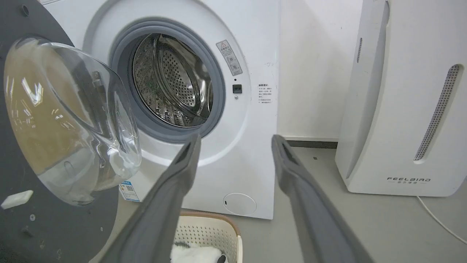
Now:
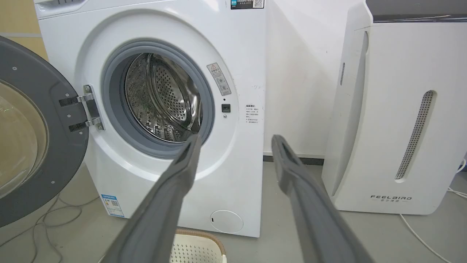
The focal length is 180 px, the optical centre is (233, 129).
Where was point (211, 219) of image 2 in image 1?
[224, 202]
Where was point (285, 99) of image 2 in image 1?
[297, 80]
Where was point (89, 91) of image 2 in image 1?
[98, 77]
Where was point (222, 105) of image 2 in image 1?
[233, 86]
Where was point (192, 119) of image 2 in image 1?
[201, 105]
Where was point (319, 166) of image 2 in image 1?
[332, 149]
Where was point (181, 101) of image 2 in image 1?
[190, 87]
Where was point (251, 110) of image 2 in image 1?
[264, 90]
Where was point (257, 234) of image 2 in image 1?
[271, 216]
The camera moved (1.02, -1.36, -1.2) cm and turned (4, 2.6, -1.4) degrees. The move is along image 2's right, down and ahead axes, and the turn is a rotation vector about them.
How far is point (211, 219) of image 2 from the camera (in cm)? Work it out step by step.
Match in image 1: (224, 202)
Lens distortion: small
Without the rotation = (224, 202) rotated by (-4, -2.6, 1.4) degrees = (213, 217)
Parallax in x = 213 − 211 = 2 px, too small to triangulate
Estimated depth ≈ 60.5 cm
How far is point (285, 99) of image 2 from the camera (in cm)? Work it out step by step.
Match in image 1: (297, 80)
Lens distortion: small
Without the rotation = (297, 80) rotated by (-4, -2.6, 1.4) degrees = (288, 95)
Parallax in y = 95 − 99 = -4 px, too small to triangulate
Estimated depth ≈ 90.2 cm
